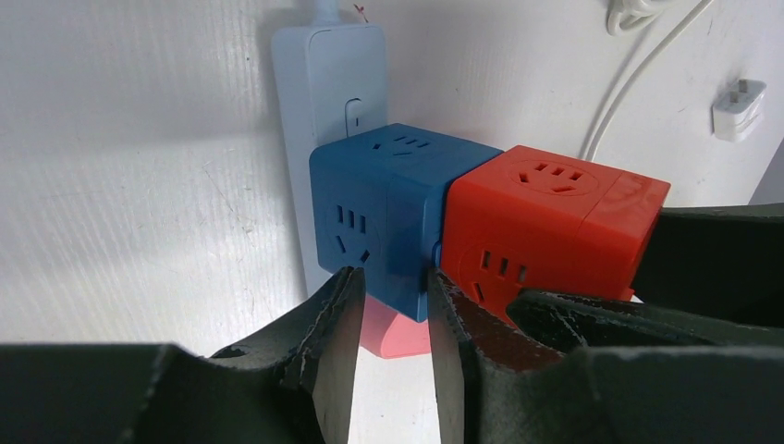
Put a dot at the midpoint of the pale blue power strip and the white charger: is the pale blue power strip to the dot's right or left?
a. left b. right
a
If objects were handed over in order from the top of the image to the bottom, which of the blue cube socket or the pale blue power strip would be handed over last?
a. the pale blue power strip b. the blue cube socket
b
In a mirrored, selfie-style preview of this shot, which way from the pale blue power strip is the white charger: left or right?
a. right b. left
b
If the photo is rotated 90 degrees clockwise, which ends up farther right: the white charger or the red cube near (545,213)?
a. the white charger b. the red cube
a
Scrolling through this picture from its lower end, which of the red cube near (545,213) or the pale blue power strip do you come across first?
a. the red cube b. the pale blue power strip
a
In top-left-origin pixel coordinates, would checking whether the y of the white charger is below the y of the blue cube socket numerically return true?
a. yes b. no
a
